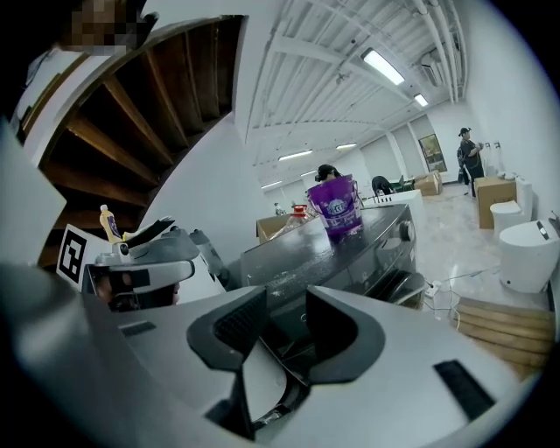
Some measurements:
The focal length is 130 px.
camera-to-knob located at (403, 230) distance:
0.32m
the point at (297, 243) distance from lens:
0.50m
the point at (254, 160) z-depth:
3.68m
